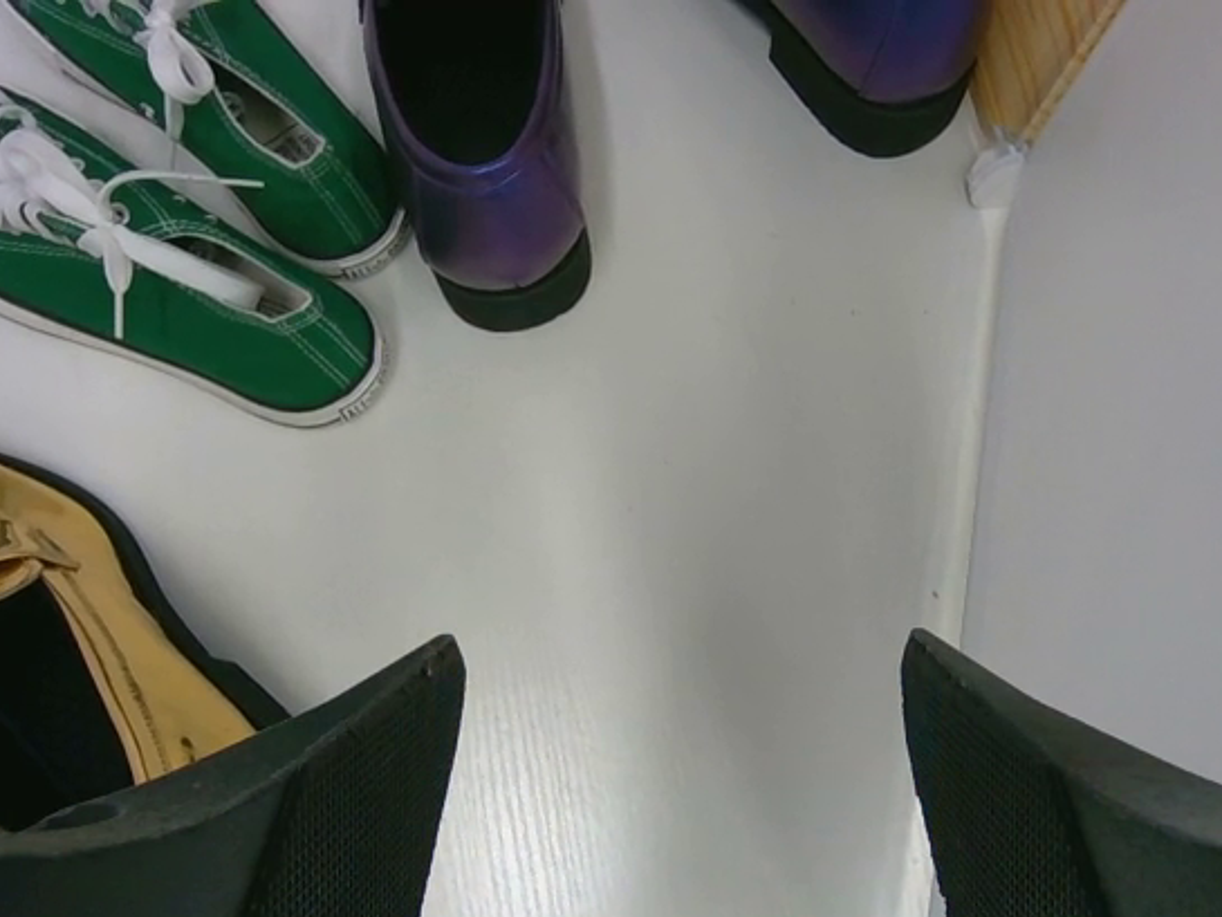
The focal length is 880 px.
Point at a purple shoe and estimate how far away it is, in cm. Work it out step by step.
Pixel: (471, 95)
Edges: (396, 171), (574, 147)
Size in pixels = sqrt((574 - 396)^2 + (171 - 147)^2) = 180 px
Real size ≈ 6.9 cm
Depth = focal length * real size / size in pixels = 880 * 6.9 / 180 = 33.7 cm
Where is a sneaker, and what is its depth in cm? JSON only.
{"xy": [77, 245], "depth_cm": 34.3}
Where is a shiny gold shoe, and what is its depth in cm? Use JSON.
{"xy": [36, 649], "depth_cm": 35.0}
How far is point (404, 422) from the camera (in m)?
0.402
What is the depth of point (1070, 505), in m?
0.368
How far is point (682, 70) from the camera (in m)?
0.435
